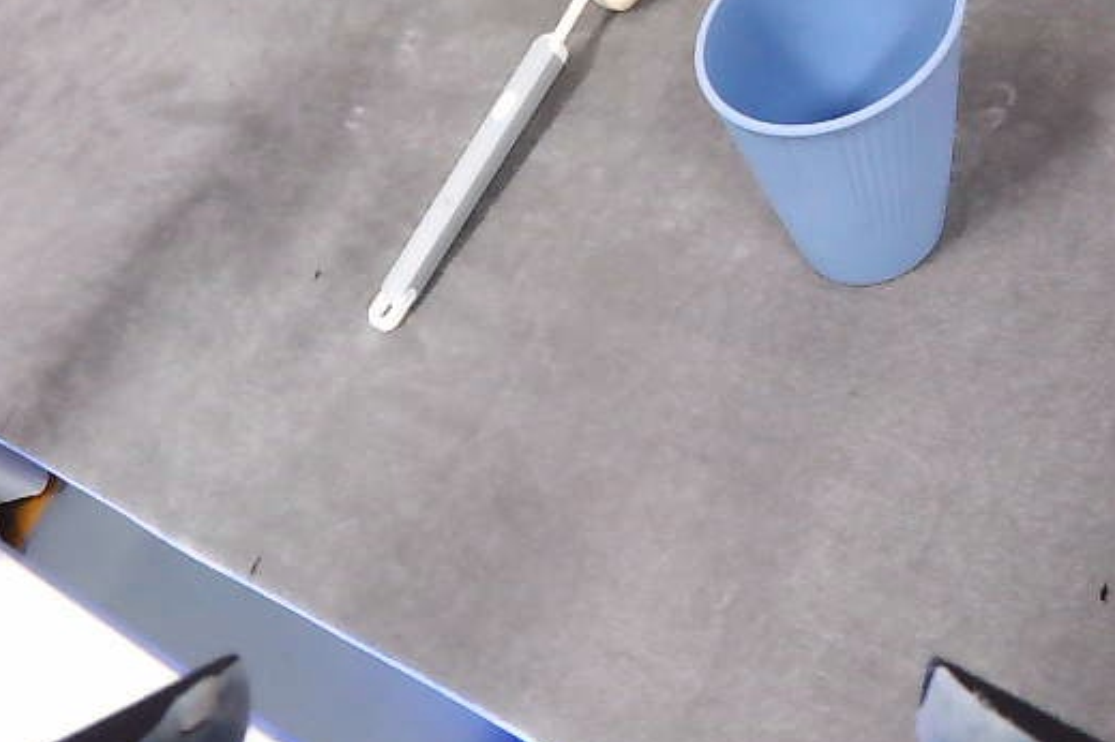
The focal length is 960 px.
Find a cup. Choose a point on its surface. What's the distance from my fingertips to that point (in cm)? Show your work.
Where the fingertips would meet: pixel (588, 681), depth: about 13.4 cm
Cup: pixel (826, 78), depth: about 35.8 cm
Forward = object depth - fingertip depth = 35.8 - 13.4 = 22.4 cm
Right of the fingertips: about 8.8 cm
Down from the fingertips: about -18.0 cm
Total distance = sqrt(forward^2 + right^2 + down^2) = sqrt(22.4^2 + 8.8^2 + (-18.0)^2) = 30.1 cm
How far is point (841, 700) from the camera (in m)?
0.33
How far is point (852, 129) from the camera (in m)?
0.29
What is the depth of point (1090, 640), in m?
0.31
